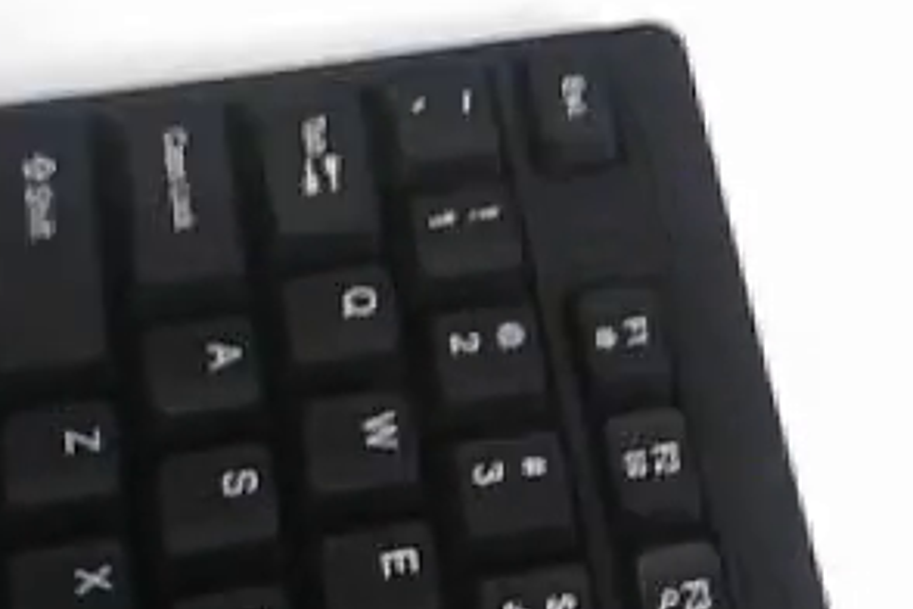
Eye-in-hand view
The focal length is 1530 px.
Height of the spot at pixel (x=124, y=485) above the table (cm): 2.0
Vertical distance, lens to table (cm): 21.6
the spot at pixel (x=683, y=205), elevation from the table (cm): 1.9
